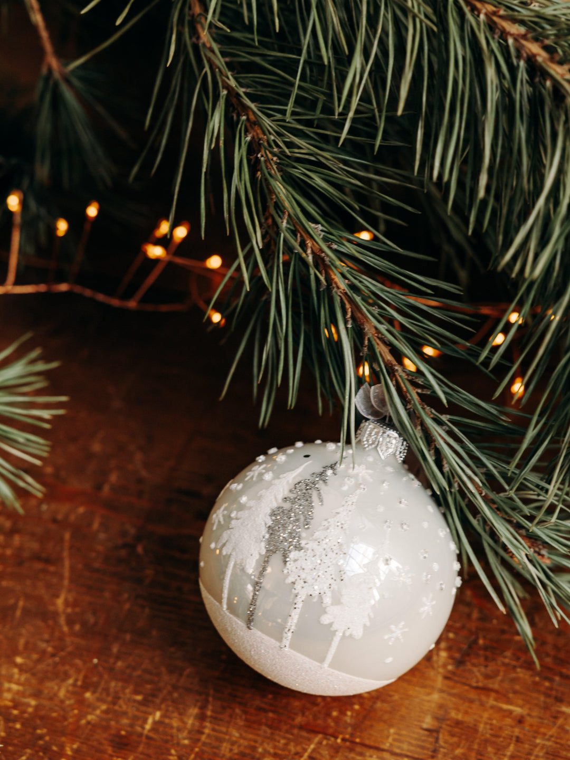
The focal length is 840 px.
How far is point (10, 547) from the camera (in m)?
0.340
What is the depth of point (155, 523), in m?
0.346
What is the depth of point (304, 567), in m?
0.256
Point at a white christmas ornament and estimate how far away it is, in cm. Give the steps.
Position in the image: (330, 566)
Endpoints: (321, 692), (336, 443)
Apparent size = sqrt((336 - 321)^2 + (692 - 443)^2) = 249 px
Real size ≈ 7.8 cm
Depth = focal length * real size / apparent size = 840 * 7.8 / 249 = 26.3 cm
